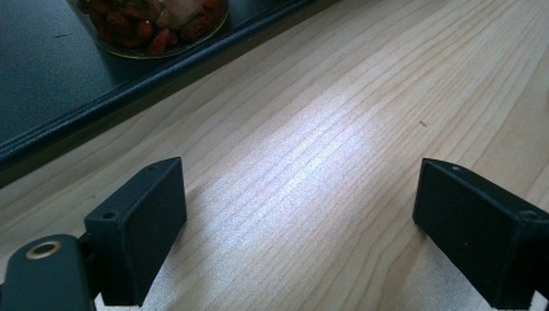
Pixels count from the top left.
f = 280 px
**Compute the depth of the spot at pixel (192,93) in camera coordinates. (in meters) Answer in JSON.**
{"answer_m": 0.131}

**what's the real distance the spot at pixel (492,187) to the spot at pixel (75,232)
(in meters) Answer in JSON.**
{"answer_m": 0.128}

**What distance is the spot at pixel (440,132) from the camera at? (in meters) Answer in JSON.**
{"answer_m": 0.120}

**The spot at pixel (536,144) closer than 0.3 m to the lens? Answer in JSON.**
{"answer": true}

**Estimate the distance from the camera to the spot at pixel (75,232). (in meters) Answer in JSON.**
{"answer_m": 0.098}

